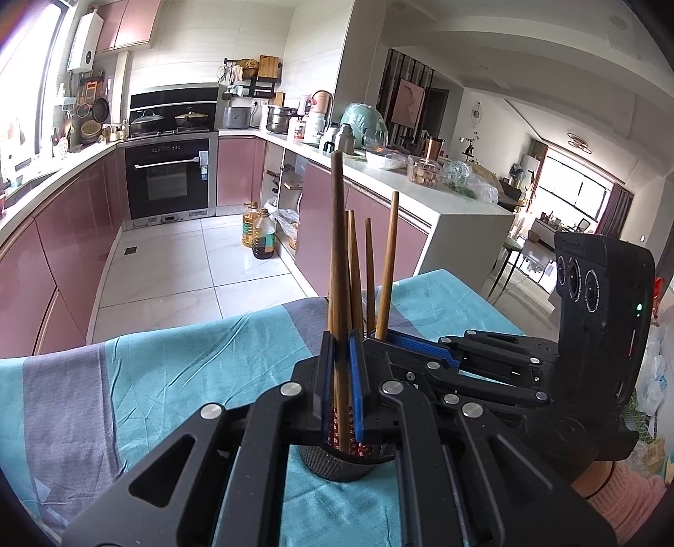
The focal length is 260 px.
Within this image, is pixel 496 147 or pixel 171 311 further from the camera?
pixel 496 147

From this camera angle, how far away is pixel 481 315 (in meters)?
0.43

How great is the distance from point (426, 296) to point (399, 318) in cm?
9.0

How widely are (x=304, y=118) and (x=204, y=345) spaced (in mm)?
1713

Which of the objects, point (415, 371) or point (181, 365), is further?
point (181, 365)

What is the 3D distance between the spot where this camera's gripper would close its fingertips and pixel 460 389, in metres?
0.07

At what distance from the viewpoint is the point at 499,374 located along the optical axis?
0.13 meters

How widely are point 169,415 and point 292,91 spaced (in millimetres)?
2432

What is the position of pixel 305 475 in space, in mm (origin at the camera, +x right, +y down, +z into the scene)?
(-32, 186, 182)

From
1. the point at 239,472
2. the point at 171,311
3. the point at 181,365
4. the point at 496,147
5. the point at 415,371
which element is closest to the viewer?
the point at 239,472

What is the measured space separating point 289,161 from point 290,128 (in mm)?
354

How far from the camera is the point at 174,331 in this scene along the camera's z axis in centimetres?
26.6

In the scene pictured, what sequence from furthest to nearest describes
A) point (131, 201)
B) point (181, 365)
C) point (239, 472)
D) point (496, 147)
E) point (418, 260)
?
point (496, 147) > point (131, 201) > point (418, 260) > point (181, 365) > point (239, 472)

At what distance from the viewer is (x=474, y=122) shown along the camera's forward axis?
3.61 m

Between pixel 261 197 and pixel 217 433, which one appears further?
pixel 261 197

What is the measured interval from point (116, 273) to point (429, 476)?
191.9 cm

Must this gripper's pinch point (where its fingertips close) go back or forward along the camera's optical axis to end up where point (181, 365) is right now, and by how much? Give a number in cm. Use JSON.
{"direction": "forward", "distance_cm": 11.2}

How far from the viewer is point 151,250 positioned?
5.003ft

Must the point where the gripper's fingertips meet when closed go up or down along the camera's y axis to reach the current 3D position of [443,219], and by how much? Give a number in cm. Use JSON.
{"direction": "up", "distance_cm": 17.5}

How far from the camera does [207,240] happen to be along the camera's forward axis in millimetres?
1770

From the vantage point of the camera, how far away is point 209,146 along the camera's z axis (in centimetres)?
171.2

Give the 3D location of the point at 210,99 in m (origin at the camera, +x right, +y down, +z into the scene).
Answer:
(-1.171, -1.570, 1.755)

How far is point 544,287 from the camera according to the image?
305.9 cm

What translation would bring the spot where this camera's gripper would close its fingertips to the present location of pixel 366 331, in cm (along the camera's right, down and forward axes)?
(1.8, 0.5, 4.0)

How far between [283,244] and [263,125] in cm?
109.2

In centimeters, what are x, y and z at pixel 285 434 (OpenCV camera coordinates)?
(-1.5, 4.6, 6.2)

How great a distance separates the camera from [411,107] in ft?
9.95
